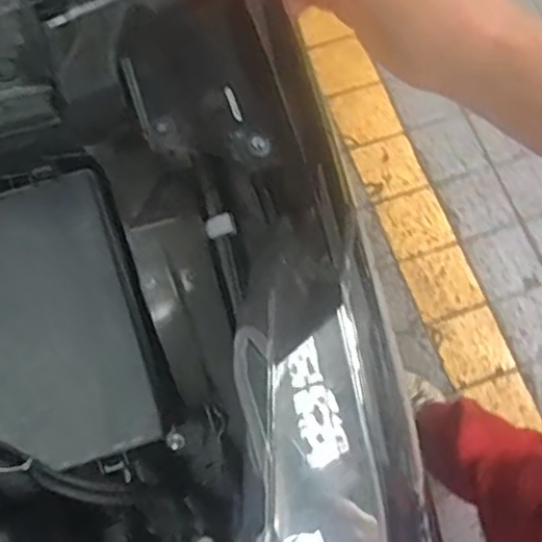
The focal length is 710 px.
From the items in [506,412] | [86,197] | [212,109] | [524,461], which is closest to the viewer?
[212,109]

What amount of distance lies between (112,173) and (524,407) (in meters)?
1.139

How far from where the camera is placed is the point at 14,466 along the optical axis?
0.560 m

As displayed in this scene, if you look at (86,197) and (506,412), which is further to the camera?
(506,412)

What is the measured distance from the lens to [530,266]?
1559mm

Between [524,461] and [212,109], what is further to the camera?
[524,461]

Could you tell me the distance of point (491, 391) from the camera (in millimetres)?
1469

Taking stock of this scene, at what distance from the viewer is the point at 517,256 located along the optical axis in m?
1.573

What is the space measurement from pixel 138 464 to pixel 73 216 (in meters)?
0.232

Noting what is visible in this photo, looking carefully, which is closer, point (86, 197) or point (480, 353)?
point (86, 197)

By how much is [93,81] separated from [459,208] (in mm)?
1275

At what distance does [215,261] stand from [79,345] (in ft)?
0.443

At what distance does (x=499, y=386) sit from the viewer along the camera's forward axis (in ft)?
4.830

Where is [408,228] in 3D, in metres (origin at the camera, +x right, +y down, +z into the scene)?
(0.311, -0.096, 1.602)

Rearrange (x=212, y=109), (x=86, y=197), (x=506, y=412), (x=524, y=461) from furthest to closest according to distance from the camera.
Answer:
(x=506, y=412)
(x=524, y=461)
(x=86, y=197)
(x=212, y=109)

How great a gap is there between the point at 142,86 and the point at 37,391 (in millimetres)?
249

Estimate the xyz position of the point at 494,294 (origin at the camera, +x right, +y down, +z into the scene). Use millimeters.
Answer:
(486, 53, 1534)

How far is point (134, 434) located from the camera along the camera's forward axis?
555 mm

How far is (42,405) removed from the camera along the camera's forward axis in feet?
1.805

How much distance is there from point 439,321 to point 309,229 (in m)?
1.063

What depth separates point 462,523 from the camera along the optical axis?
1329 millimetres

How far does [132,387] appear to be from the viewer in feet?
1.841

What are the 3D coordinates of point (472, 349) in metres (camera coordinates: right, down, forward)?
(0.429, 0.167, 1.498)
